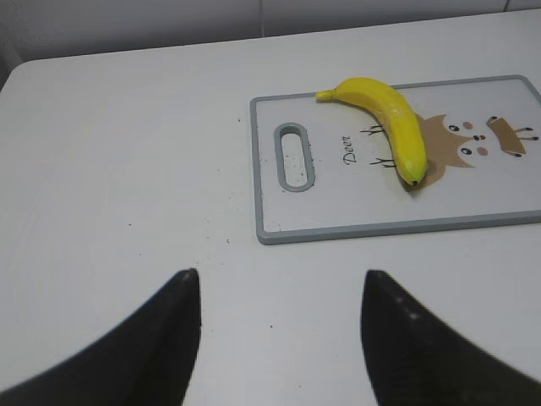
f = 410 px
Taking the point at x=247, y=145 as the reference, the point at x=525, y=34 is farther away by 12 centimetres.
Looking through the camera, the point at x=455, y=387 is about 7 centimetres away.
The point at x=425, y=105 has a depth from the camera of 52 centimetres.
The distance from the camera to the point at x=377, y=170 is 45 centimetres.
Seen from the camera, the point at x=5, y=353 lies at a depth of 35 centimetres.
